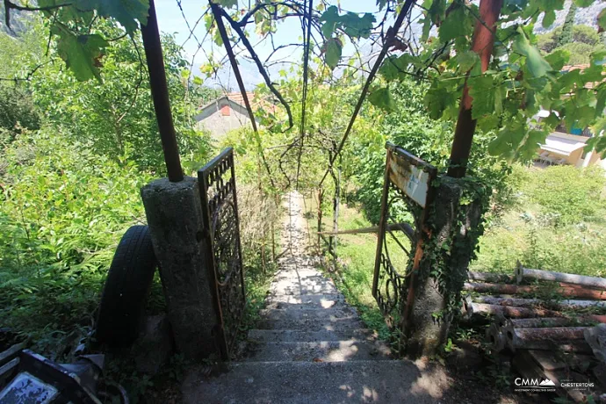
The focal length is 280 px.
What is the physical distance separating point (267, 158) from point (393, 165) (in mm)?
3406

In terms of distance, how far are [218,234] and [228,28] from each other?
73.7 inches

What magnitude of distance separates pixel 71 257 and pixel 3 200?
1510 millimetres

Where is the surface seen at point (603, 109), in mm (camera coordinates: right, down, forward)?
(1308, -403, 1219)

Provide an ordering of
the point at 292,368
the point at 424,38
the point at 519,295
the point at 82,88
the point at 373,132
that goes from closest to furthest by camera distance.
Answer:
the point at 424,38
the point at 292,368
the point at 519,295
the point at 373,132
the point at 82,88

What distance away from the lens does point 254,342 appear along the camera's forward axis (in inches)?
107

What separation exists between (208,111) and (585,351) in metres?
24.1

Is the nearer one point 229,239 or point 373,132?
point 229,239

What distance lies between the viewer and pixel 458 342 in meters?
2.24

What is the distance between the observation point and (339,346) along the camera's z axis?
2.70 meters

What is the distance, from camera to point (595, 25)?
1.43 meters

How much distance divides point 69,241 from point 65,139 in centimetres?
677

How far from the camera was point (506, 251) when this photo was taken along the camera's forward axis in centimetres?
638

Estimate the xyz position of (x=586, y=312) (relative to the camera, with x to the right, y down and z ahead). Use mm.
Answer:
(2402, 935, 2377)

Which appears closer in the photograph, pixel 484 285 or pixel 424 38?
pixel 424 38

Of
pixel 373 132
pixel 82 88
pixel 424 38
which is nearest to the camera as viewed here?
pixel 424 38

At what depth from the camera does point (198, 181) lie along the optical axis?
1812 mm

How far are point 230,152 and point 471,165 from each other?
1.90 meters

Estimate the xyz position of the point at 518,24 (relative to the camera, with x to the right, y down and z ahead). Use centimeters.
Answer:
(103, -85, 133)

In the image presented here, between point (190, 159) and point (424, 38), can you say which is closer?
point (424, 38)

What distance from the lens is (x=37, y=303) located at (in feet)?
6.21

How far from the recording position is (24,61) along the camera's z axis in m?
6.70

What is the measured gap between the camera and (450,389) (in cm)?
206
